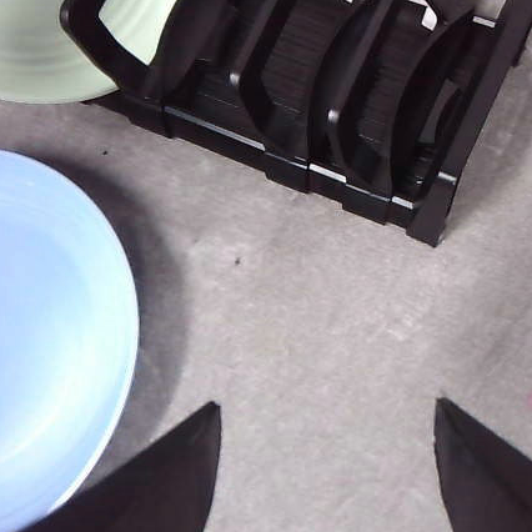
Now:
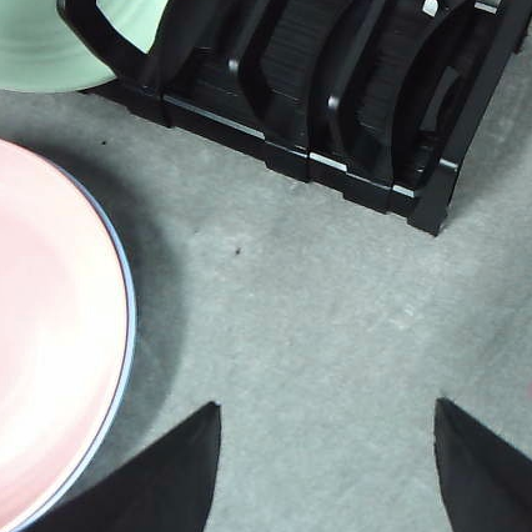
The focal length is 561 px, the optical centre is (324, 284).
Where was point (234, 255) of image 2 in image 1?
[233, 265]
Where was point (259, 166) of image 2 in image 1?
[259, 177]
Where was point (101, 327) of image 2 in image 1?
[101, 337]
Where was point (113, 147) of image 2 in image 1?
[113, 158]
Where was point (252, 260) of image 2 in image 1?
[252, 270]
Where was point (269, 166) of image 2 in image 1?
[269, 177]
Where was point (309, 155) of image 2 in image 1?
[308, 166]
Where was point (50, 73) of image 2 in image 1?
[52, 83]
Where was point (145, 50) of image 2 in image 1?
[146, 61]
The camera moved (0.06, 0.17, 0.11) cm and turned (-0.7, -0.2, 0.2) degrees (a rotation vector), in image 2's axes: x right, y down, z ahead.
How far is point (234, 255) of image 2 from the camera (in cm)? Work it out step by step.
Same point in image 1: (233, 265)
Lens distortion: small
Without the rotation = (233, 265) rotated by (0.7, 0.2, -0.2) degrees = (235, 258)
Shift in y = 258 - 255 = 3 px, too small to triangulate
Depth ≈ 28.4 cm
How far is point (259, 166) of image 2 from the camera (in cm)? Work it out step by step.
Same point in image 1: (259, 177)
Lens distortion: small
Without the rotation = (259, 177) rotated by (0.7, 0.2, -0.2) degrees = (260, 170)
Shift in y = 170 - 166 = 4 px, too small to triangulate
Depth ≈ 29.3 cm
